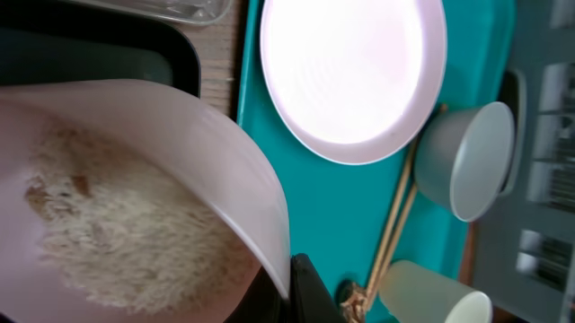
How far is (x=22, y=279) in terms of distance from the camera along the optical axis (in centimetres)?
10.4

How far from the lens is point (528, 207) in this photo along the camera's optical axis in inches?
13.50

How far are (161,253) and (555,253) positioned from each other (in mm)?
420

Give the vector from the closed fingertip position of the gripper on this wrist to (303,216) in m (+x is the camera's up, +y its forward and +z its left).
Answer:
(-0.015, 0.168, -0.014)

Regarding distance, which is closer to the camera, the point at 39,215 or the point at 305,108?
the point at 39,215

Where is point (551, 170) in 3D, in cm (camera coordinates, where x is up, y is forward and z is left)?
(-0.9, 32.1, -29.2)

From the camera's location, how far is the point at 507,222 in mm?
365

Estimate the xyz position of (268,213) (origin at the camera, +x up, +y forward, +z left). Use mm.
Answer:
(-14, 81, 6)

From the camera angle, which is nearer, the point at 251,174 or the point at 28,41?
the point at 251,174

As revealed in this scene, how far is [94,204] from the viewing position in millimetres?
106

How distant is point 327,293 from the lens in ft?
0.218

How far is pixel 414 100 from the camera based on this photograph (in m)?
0.284

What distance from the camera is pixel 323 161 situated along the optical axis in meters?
0.262

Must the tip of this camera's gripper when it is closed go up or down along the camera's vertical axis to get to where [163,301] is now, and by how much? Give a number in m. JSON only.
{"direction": "down", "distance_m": 0.025}

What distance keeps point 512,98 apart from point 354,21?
0.756ft

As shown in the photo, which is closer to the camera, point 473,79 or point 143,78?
point 143,78

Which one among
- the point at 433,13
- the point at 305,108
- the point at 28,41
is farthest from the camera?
the point at 433,13

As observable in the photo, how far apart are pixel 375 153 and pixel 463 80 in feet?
0.505

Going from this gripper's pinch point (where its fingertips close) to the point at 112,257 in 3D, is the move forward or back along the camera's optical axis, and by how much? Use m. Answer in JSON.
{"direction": "forward", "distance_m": 0.019}

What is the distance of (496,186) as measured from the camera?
31.7 cm

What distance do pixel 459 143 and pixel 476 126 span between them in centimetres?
9.0

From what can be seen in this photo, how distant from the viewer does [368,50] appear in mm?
254

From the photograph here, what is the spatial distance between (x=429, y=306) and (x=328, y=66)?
9.24 inches

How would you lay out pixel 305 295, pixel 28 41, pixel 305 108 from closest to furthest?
pixel 305 295 < pixel 28 41 < pixel 305 108

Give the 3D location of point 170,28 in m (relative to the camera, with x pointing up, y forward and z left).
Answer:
(0.071, 0.153, 0.062)

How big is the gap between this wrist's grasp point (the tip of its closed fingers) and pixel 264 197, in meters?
0.027
